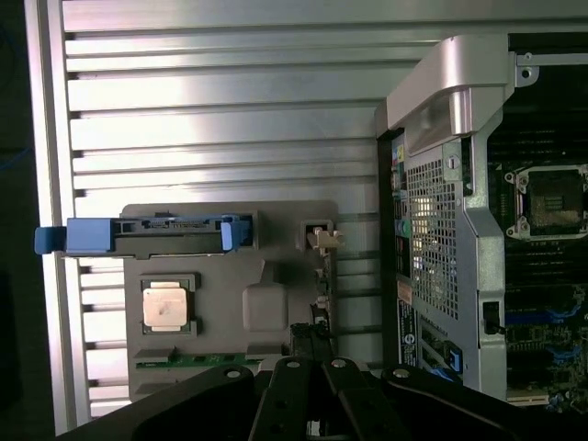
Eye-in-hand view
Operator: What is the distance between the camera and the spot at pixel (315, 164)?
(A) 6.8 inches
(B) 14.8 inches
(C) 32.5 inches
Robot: B
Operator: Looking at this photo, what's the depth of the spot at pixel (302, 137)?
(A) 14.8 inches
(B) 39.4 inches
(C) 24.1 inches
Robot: A
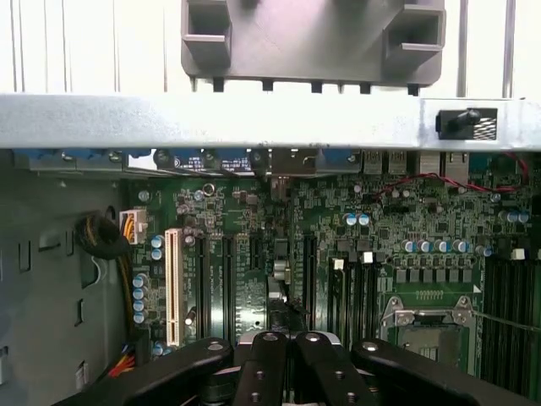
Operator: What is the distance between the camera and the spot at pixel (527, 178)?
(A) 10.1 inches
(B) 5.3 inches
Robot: A
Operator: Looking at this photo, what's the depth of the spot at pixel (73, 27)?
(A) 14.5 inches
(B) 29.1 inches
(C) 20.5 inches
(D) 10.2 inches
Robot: D
